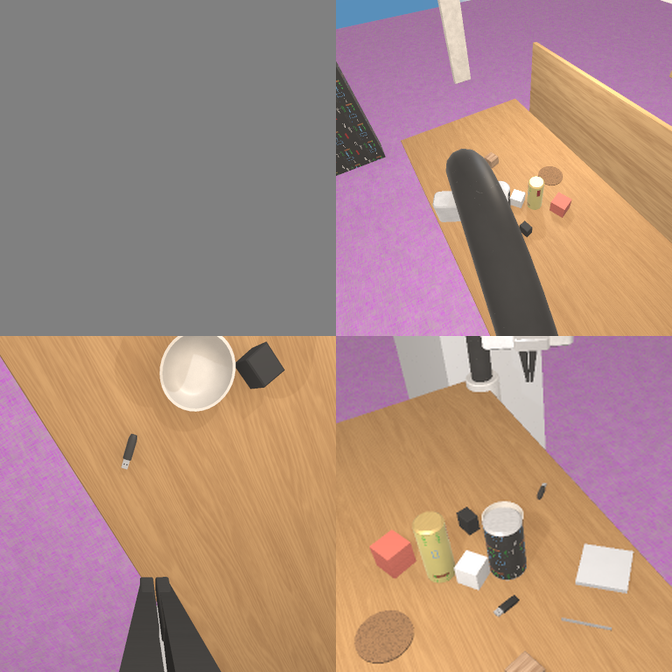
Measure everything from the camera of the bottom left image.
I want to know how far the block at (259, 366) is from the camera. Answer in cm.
30.7cm.

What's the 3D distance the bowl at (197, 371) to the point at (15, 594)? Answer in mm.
1238mm.

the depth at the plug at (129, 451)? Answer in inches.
13.5in.

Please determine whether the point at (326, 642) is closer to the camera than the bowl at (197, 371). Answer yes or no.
No.

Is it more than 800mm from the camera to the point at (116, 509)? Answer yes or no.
No.

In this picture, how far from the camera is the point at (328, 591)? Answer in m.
0.468m.

